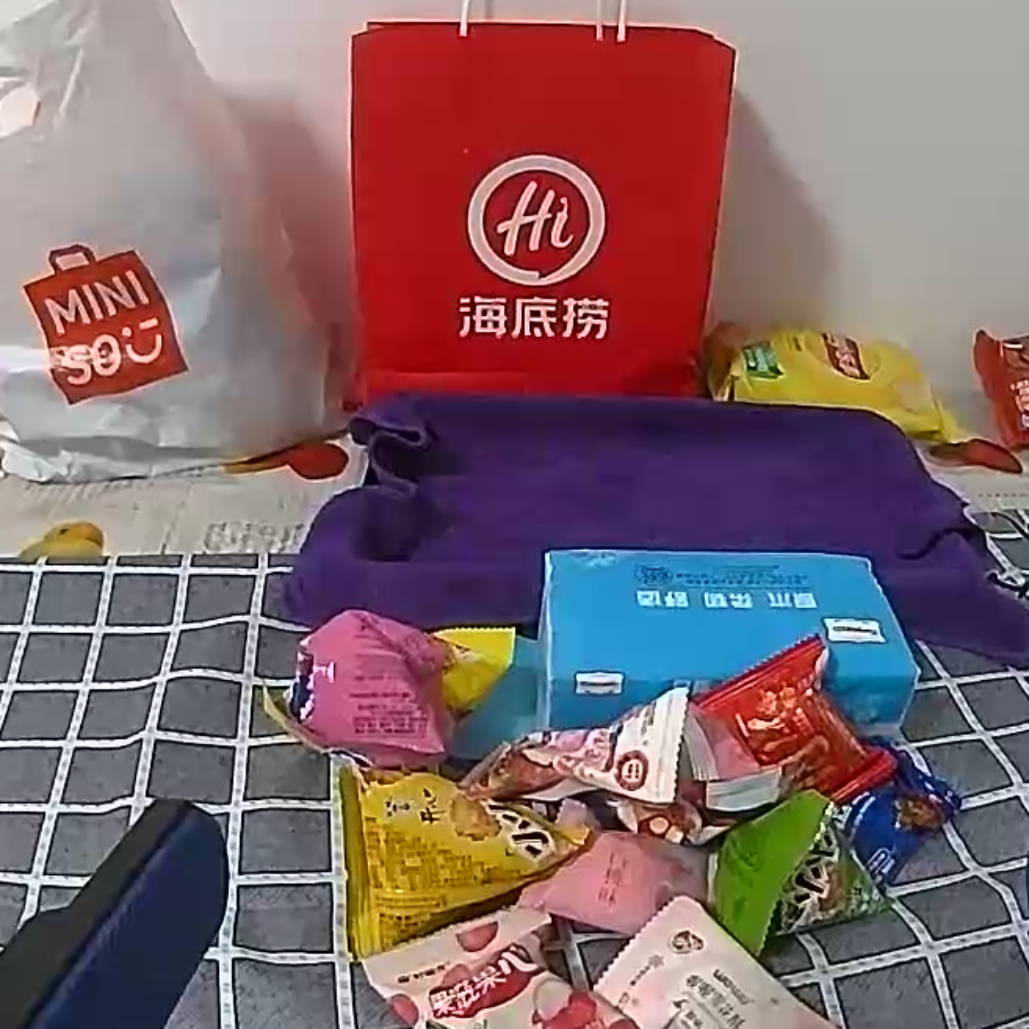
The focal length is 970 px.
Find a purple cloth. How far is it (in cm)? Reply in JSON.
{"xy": [476, 481], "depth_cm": 59.0}
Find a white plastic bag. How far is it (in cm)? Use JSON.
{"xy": [102, 254], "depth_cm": 48.3}
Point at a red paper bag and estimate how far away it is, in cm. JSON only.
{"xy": [537, 177], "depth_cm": 55.7}
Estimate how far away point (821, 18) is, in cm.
61.8
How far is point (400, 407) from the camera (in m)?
0.593
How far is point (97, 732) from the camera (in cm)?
38.3
